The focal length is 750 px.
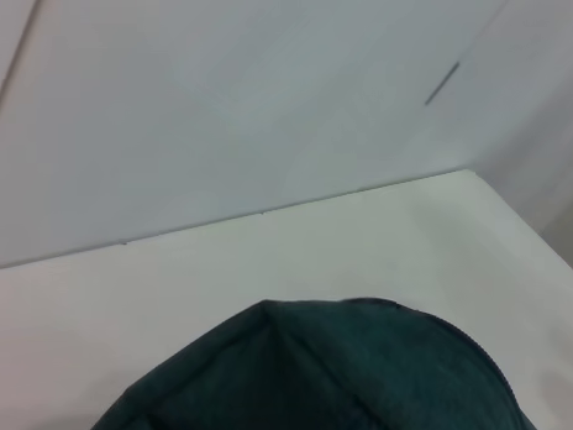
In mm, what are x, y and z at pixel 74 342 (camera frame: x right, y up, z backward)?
(-111, -68, -402)

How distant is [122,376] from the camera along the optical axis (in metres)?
0.403

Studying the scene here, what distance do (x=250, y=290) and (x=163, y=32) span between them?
0.695ft

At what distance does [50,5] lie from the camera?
290mm

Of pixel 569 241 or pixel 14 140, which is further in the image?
pixel 569 241

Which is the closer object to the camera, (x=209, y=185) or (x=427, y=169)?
(x=209, y=185)

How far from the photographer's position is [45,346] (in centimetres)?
39.1

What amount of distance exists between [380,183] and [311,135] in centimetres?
19.2

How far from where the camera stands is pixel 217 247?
517 millimetres

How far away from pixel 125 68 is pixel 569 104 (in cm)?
70.7

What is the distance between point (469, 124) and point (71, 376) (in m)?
0.478

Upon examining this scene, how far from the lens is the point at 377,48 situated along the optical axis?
483 mm

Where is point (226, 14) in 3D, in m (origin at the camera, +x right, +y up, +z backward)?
(-0.028, 0.095, -0.360)

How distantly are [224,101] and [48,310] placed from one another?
0.147 metres

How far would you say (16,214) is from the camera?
0.380m

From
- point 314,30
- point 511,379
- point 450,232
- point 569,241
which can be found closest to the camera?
point 314,30

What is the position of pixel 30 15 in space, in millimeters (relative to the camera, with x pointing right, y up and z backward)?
(-96, 75, -288)

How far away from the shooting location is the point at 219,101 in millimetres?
415

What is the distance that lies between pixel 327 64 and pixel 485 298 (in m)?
0.304

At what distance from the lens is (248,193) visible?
0.532 meters

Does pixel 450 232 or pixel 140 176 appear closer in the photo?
pixel 140 176

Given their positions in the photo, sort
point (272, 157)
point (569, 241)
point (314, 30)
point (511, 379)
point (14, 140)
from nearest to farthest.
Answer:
1. point (14, 140)
2. point (314, 30)
3. point (272, 157)
4. point (511, 379)
5. point (569, 241)

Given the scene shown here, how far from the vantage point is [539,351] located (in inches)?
25.52
